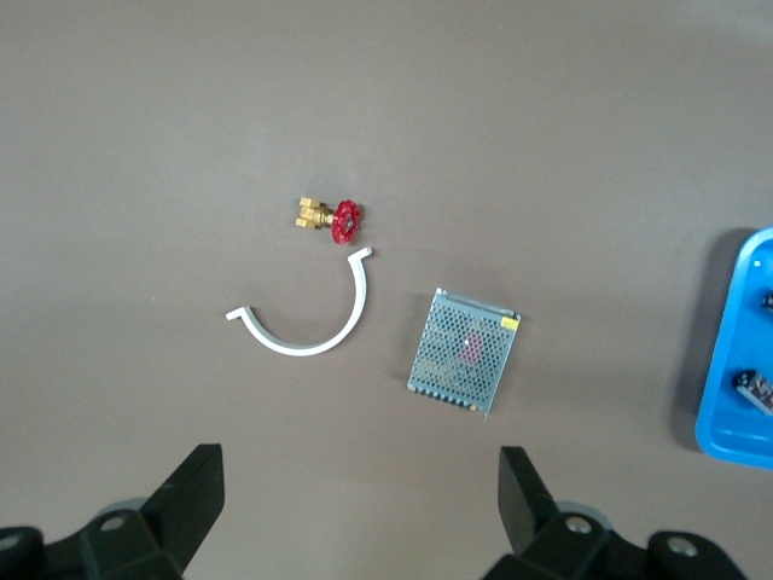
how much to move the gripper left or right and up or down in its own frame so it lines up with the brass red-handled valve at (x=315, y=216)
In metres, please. Left 0.078 m / up 0.120 m
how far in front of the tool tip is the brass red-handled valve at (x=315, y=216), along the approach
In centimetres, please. 39.9 cm
